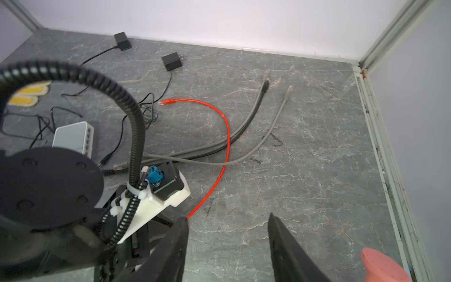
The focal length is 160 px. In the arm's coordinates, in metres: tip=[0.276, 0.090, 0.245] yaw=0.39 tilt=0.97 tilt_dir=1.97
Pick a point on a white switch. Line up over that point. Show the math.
White switch: at (72, 136)
Going straight down, the gripper lands at: (228, 228)
Error right in the image ≈ -0.352 m
Error up in the image ≈ 0.175 m
Image right, in the arm's axes = (cos(yaw), sin(yaw)) = (cos(0.39), sin(0.39)) = (0.925, 0.380)
Image up, in the arm's axes = (-sin(yaw), cos(yaw)) = (-0.380, 0.925)
Move = error right * image right + error up * image up = -0.352 * (0.925, 0.380) + 0.175 * (-0.380, 0.925) = (-0.392, 0.028) m
New position = tip + move = (0.276, 0.090) + (-0.392, 0.028) = (-0.116, 0.118) m
Length of the move = sqrt((-0.392)^2 + 0.028^2) = 0.393 m
Already lined up (within 0.02 m)? 0.393 >= 0.02, so no
